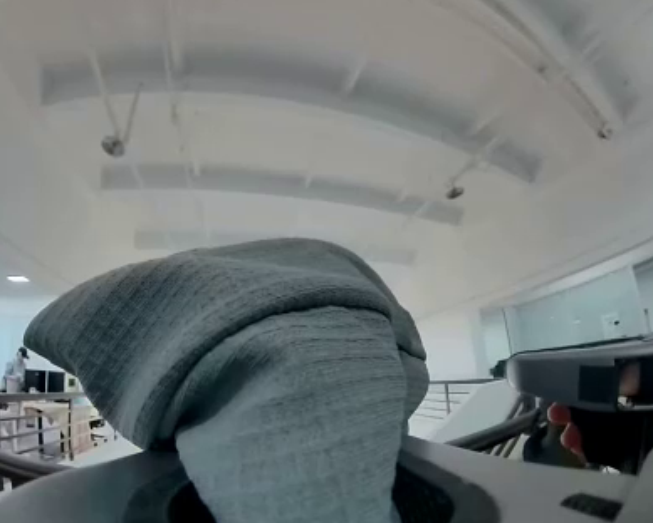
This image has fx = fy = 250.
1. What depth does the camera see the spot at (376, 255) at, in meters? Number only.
5.21
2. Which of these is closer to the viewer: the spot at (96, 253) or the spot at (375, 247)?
spot at (96, 253)
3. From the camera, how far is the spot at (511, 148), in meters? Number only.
2.82
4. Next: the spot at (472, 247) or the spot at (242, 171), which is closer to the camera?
spot at (242, 171)
